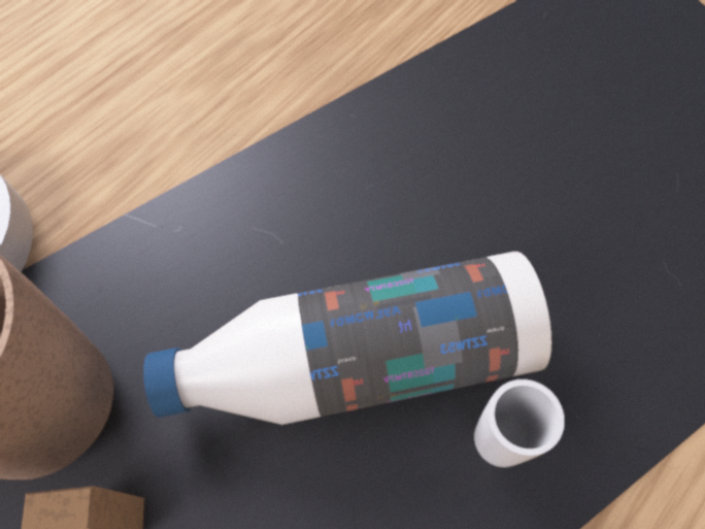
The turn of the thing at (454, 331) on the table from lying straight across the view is 11°.
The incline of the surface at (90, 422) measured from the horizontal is 85°.
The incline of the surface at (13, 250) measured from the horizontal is 90°.
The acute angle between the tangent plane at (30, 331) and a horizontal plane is 89°.
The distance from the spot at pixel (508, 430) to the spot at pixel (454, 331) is 7 cm.
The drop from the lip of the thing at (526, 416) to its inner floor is 5 cm.
